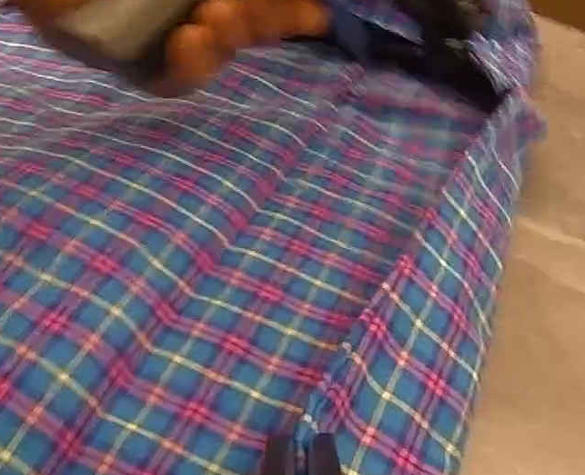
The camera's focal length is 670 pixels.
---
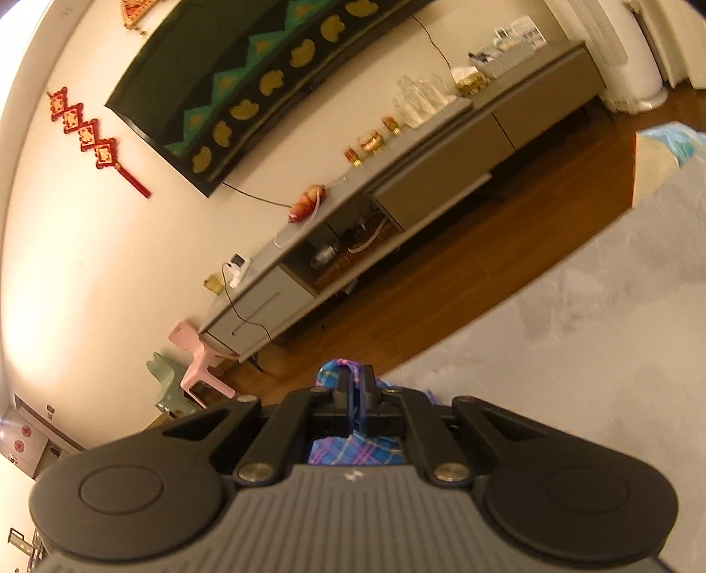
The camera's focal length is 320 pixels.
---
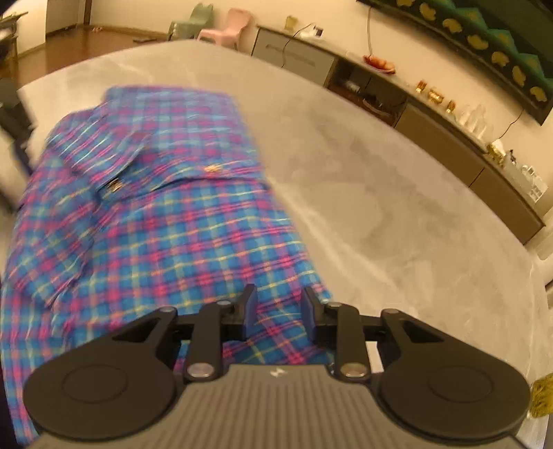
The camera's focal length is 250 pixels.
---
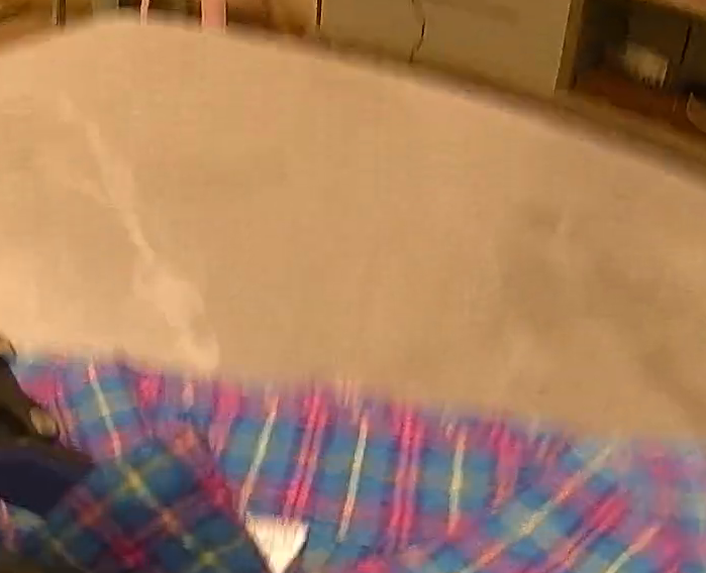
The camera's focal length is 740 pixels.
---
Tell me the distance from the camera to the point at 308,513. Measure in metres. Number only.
0.21
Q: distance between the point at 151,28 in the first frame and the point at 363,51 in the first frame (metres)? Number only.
0.20
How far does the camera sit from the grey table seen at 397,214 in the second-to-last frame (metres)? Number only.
0.32
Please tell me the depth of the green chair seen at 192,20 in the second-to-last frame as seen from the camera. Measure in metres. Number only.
1.74
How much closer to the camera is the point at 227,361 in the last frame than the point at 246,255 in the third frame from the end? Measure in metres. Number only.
1.50
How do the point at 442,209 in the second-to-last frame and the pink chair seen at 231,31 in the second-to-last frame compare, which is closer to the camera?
point at 442,209 in the second-to-last frame
